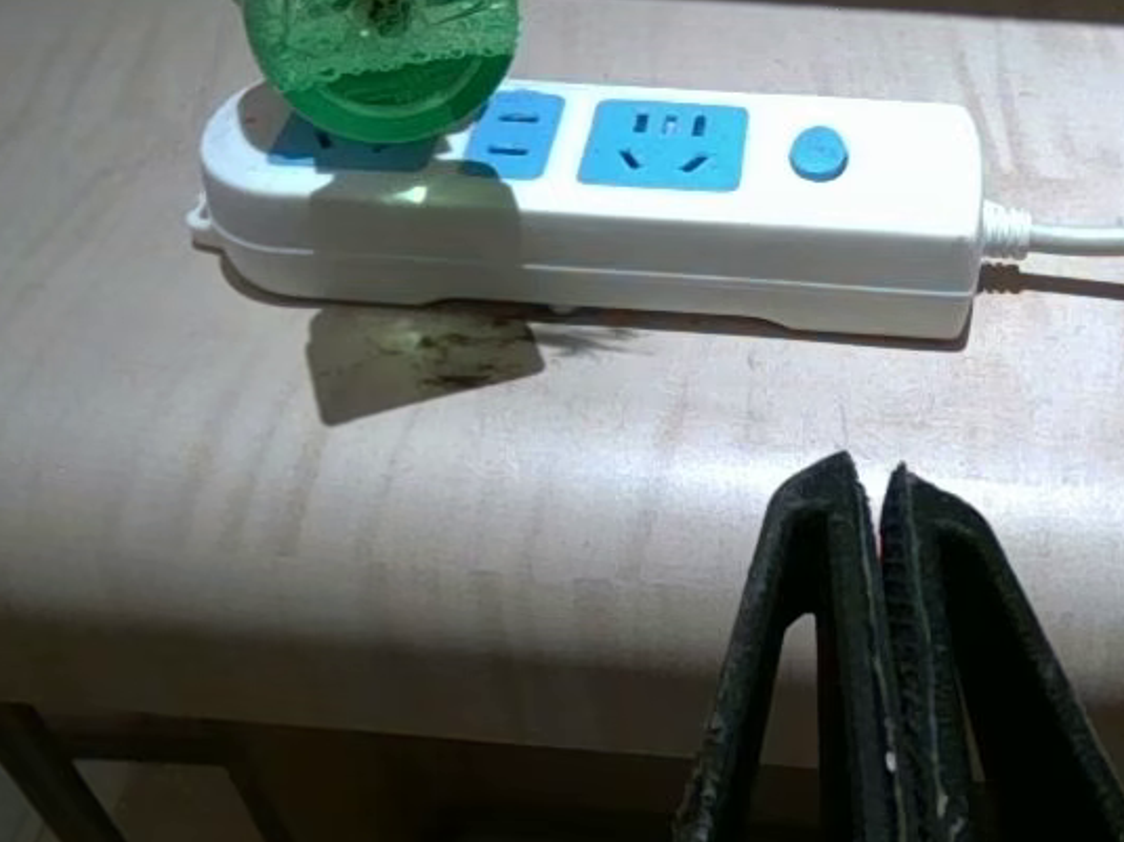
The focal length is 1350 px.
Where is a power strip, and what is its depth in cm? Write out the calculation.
Pixel: (755, 206)
Opposite edges: (205, 177), (977, 224)
Size in the image = sqrt((977 - 205)**2 + (224 - 177)**2) = 773 px
True size ~ 16.8 cm
Depth = focal length * true size / size in the image = 1350 * 16.8 / 773 = 29.3 cm
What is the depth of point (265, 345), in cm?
30.6
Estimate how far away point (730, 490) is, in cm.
28.3
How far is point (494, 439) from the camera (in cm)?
29.0
